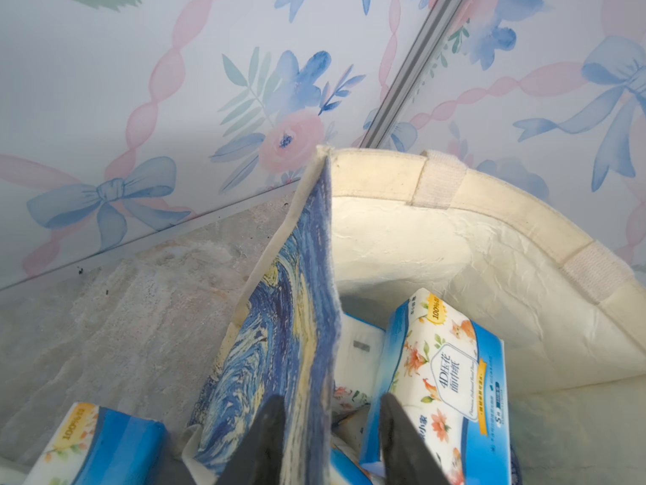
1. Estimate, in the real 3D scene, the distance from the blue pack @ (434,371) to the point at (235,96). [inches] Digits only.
13.7
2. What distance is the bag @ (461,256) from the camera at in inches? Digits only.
10.5
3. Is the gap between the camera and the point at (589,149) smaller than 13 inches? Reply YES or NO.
NO
